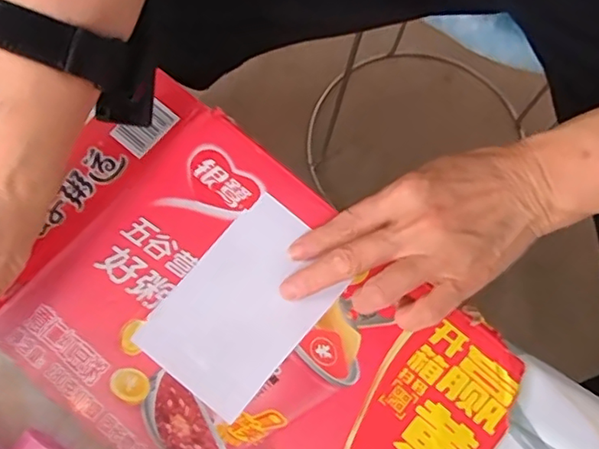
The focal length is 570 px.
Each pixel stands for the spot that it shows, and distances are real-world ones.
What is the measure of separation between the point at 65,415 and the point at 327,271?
173mm

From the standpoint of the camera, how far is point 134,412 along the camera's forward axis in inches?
12.35

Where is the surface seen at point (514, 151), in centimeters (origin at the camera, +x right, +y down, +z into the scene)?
(11.8, -3.9, 32.4)

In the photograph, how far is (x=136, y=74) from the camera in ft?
1.05

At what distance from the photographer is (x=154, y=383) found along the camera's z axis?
320mm

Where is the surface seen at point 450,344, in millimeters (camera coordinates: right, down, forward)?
(91, 74, 343)

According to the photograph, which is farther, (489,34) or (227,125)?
(489,34)

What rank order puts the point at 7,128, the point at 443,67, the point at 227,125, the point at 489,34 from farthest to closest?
the point at 443,67, the point at 489,34, the point at 227,125, the point at 7,128

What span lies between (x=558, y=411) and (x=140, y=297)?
26.1cm

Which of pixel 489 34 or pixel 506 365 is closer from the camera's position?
pixel 506 365

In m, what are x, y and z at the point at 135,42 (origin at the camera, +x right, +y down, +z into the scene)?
(-0.089, -0.097, 0.314)

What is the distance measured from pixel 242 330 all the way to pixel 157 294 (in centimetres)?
5.6

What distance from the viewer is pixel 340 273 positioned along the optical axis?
1.036 ft

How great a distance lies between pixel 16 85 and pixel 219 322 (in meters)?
0.17

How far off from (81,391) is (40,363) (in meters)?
0.03

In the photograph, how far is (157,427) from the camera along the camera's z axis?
311 mm

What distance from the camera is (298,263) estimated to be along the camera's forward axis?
0.35 m

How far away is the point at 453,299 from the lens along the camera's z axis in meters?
0.30

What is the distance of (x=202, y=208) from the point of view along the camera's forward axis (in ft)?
1.20

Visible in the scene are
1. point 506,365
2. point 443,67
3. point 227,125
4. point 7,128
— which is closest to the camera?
point 7,128

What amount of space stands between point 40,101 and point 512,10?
1.049 feet

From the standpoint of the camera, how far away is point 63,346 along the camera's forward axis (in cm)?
32.3

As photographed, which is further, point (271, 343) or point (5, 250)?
point (271, 343)
